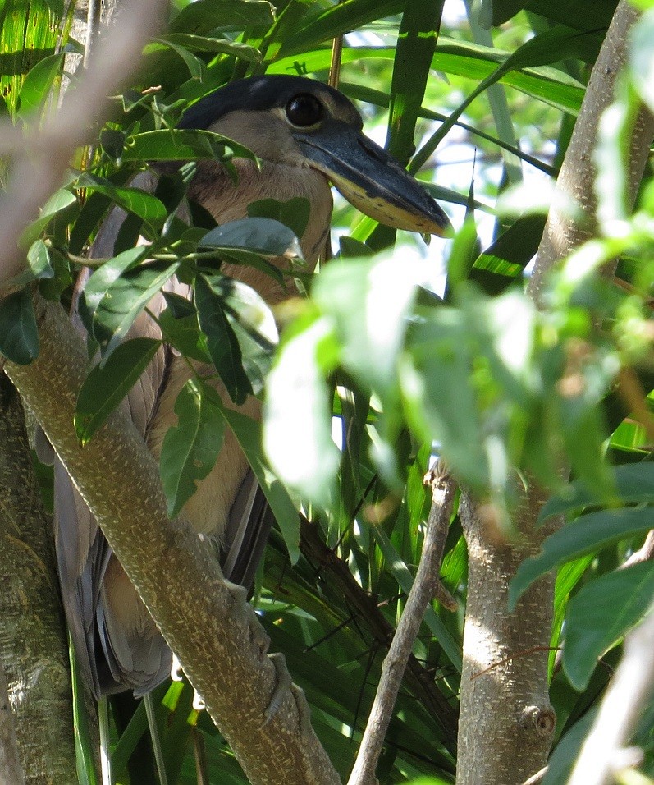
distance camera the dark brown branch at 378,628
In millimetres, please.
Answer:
1108 millimetres.
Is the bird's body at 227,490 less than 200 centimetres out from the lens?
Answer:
Yes
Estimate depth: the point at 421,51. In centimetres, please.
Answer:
About 110 centimetres.
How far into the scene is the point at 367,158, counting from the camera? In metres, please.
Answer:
The point at 367,158 sits about 1.14 metres away.
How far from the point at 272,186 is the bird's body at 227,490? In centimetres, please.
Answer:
approx 24 centimetres
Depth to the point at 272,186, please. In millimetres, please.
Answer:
1183 millimetres, roughly.
